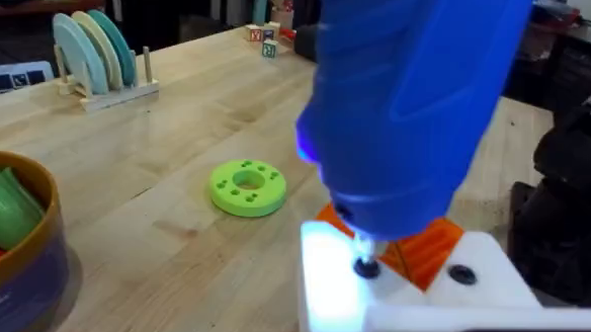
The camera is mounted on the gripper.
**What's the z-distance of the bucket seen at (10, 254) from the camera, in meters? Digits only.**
0.203

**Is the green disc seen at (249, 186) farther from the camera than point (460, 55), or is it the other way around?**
green disc seen at (249, 186)

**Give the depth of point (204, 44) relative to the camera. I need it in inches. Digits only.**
33.1

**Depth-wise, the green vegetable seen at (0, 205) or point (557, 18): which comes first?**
green vegetable seen at (0, 205)

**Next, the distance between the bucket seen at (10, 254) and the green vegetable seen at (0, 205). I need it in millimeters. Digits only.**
70

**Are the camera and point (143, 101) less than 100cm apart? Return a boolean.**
True

